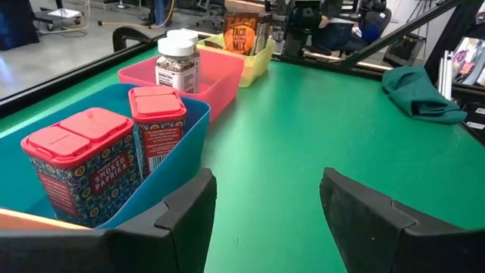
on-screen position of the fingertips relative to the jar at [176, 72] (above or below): below
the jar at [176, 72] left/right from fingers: 0.106 m left
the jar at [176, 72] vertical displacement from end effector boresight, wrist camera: 0.027 m up
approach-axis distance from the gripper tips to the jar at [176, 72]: 0.252 m
